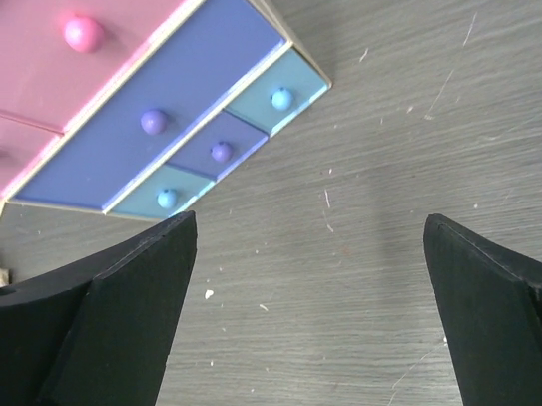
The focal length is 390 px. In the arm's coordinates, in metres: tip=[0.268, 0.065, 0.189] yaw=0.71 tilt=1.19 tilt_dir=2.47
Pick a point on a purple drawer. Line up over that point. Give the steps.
Purple drawer: at (227, 140)
Where the gripper would land: (413, 253)
Gap right in the picture ≈ -0.153 m
Gap up in the picture ≈ 0.105 m
Picture right, in the arm's axes = (cos(yaw), sin(yaw)) = (cos(0.71), sin(0.71)) = (0.758, 0.652)
Picture up, in the arm's axes = (-sin(yaw), cos(yaw)) = (-0.652, 0.758)
Move = gap right × picture right + gap up × picture up = -0.153 × (0.758, 0.652) + 0.105 × (-0.652, 0.758) = (-0.184, -0.020) m
New position = tip + move = (0.268, 0.065) + (-0.184, -0.020) = (0.084, 0.045) m
Distance to move = √((-0.184)² + (-0.020)²) = 0.185 m
Lined up already (within 0.02 m)? 0.185 ≥ 0.02, so no
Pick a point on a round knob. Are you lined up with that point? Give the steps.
Round knob: at (83, 31)
Where the gripper would land: (413, 253)
Gap right in the picture ≈ -0.127 m
Gap up in the picture ≈ 0.110 m
Picture right, in the arm's axes = (cos(yaw), sin(yaw)) = (cos(0.71), sin(0.71)) = (0.758, 0.652)
Picture up, in the arm's axes = (-sin(yaw), cos(yaw)) = (-0.652, 0.758)
Move = gap right × picture right + gap up × picture up = -0.127 × (0.758, 0.652) + 0.110 × (-0.652, 0.758) = (-0.168, 0.001) m
New position = tip + move = (0.268, 0.065) + (-0.168, 0.001) = (0.100, 0.066) m
Distance to move = √((-0.168)² + 0.001²) = 0.168 m
Lined up (within 0.02 m)? 0.168 ≥ 0.02, so no
